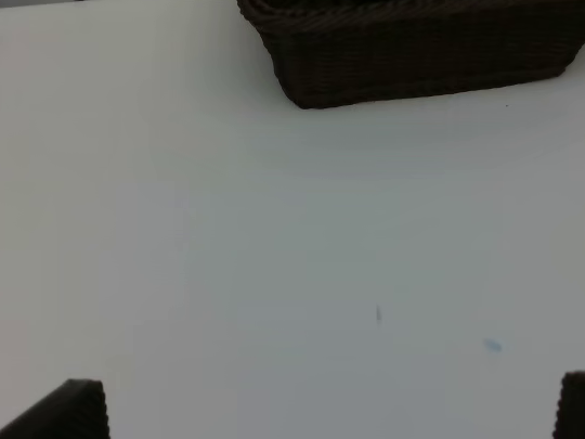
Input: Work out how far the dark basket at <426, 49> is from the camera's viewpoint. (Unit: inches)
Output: 19 in
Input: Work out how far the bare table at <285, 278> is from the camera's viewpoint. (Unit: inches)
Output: 18 in
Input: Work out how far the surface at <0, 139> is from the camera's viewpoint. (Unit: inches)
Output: 21 in
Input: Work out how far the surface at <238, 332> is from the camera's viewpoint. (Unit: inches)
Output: 17 in
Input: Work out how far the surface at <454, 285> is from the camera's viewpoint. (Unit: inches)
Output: 17 in
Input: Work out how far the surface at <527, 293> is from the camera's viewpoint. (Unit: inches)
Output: 17 in
